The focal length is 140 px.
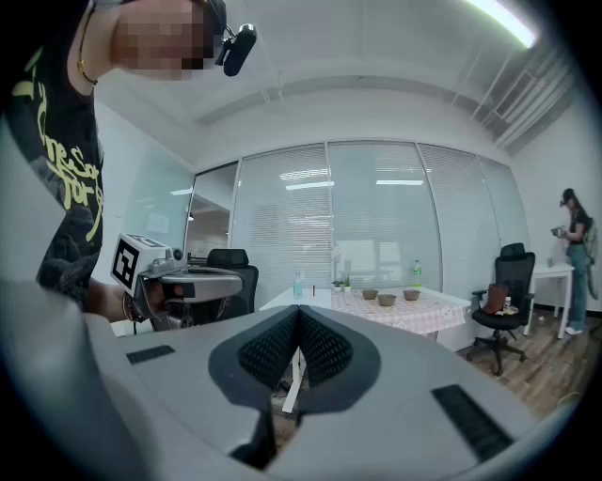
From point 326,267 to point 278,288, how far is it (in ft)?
1.665

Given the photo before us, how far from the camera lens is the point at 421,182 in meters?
1.194

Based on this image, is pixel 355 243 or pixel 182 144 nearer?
pixel 355 243

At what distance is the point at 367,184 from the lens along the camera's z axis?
1.312m

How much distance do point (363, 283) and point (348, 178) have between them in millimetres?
1034

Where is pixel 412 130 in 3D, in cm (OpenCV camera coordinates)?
(139.2, -136.7, 126.8)

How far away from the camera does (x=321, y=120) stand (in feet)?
4.974

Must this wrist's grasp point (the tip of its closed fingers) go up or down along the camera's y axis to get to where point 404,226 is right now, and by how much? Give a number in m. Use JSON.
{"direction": "up", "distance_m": 0.154}

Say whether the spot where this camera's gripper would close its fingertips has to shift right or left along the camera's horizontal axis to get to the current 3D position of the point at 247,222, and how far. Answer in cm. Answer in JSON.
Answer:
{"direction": "left", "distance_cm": 59.6}

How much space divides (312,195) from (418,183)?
114.4 centimetres

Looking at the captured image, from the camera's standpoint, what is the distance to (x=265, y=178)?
5.065 feet

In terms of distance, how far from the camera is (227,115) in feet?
6.335

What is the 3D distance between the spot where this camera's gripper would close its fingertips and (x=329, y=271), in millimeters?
1205

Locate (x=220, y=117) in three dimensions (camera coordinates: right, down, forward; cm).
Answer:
(-151.8, -221.3, 193.3)

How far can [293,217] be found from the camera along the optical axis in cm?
140.3

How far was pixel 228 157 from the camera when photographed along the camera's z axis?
170.8 cm

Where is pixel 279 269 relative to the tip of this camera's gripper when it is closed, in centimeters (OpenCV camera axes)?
(-21.6, 25.6, 124.0)

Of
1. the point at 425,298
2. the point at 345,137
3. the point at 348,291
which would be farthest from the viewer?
the point at 345,137

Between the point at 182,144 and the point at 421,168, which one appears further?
the point at 182,144

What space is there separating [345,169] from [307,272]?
1.129 metres

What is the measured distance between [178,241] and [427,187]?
123.85 inches

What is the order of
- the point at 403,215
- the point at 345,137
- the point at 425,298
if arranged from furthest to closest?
the point at 345,137 > the point at 403,215 > the point at 425,298

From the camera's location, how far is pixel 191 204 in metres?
1.785

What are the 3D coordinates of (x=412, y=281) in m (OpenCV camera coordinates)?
(1.024, 0.412, 1.102)

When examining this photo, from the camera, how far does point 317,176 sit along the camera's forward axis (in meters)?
1.427

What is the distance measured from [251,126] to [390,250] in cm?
244.4

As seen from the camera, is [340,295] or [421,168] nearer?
[340,295]
